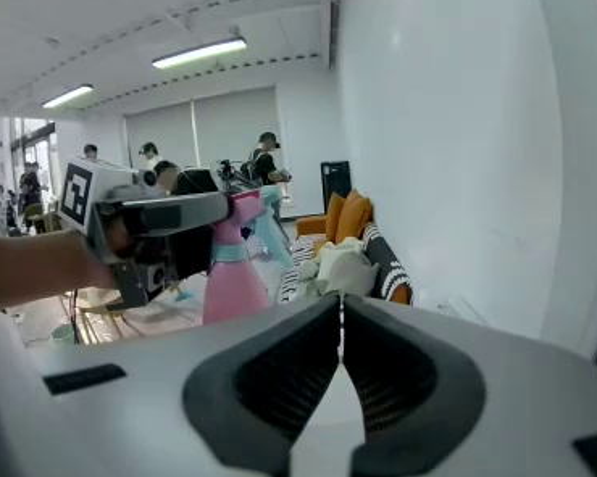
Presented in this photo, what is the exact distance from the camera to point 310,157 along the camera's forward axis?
11.933 ft

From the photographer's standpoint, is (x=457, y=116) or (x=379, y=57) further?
(x=379, y=57)

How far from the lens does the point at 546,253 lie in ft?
0.732

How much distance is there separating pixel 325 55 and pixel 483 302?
11.889 ft

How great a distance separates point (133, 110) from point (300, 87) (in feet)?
9.973

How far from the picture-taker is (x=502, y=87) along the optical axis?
222mm

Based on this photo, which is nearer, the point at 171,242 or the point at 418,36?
the point at 171,242

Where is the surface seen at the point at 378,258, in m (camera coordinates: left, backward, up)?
(-0.387, -1.175, -0.109)

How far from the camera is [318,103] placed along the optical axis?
10.929 ft

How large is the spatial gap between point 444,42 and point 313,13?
266.2 centimetres

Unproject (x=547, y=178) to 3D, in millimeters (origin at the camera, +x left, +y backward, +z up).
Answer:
(-295, -194, 55)

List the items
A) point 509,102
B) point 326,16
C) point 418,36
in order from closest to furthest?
1. point 509,102
2. point 418,36
3. point 326,16

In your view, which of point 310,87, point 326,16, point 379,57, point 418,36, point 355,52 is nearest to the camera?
point 418,36

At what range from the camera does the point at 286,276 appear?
1695 millimetres

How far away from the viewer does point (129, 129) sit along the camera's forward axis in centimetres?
368.9

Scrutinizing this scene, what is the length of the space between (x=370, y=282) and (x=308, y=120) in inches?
121.06

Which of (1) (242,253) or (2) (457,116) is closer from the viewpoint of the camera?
(1) (242,253)

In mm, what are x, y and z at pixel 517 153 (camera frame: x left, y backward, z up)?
(-298, -237, 102)

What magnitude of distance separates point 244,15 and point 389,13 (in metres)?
2.039

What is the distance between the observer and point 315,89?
3.254 m

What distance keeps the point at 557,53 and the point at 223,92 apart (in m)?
4.135

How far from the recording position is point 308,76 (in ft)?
10.470

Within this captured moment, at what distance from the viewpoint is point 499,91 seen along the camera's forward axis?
0.231 meters
